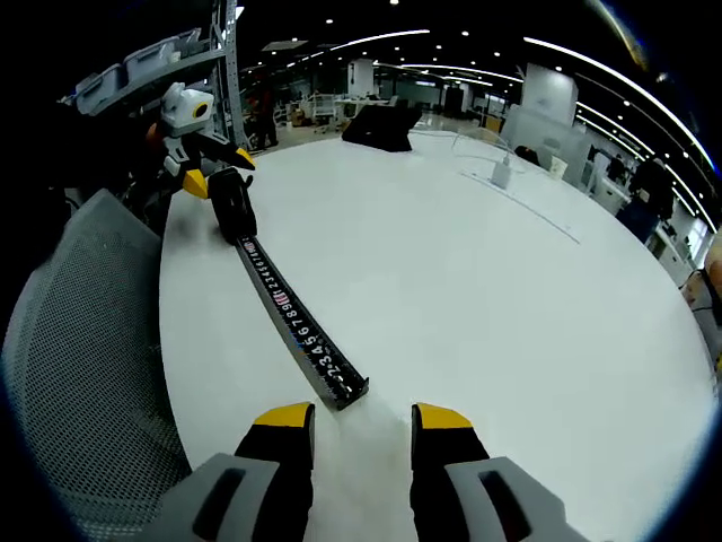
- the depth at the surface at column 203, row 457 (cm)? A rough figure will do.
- around 11 cm
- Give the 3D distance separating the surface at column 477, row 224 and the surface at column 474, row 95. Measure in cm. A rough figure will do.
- around 592 cm
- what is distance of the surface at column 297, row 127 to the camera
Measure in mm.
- around 3849 mm
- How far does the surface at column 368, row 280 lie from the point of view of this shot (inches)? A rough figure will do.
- around 9 in
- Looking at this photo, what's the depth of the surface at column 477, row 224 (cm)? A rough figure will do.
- around 29 cm
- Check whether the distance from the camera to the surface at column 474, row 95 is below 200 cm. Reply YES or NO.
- NO
